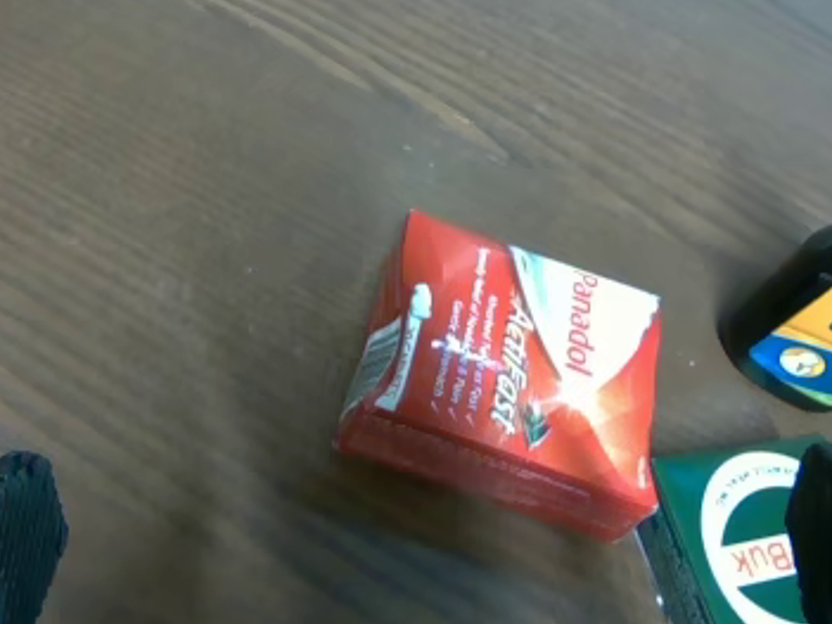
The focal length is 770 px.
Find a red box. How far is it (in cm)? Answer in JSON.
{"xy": [498, 404], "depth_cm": 20.5}
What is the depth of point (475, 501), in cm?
22.1
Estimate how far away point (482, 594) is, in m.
0.206
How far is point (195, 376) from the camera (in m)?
0.222
